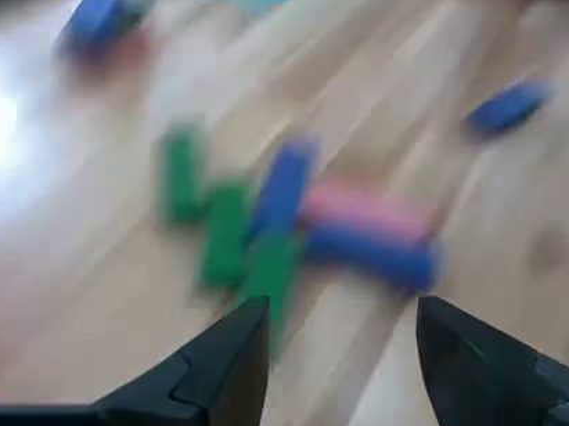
If the pink block at (337, 202) started tipping sideways toward the green block at (223, 270), which side of the pink block at (337, 202), left or right as the camera sees it, would need a brace? -> left
In pixel coordinates, is x of the pink block at (337, 202) minus x of the green block at (223, 270) positive or negative? -> positive
Would the green block at (223, 270) have a smaller row number than the pink block at (337, 202) in an image array where row 0 is the top? -> no
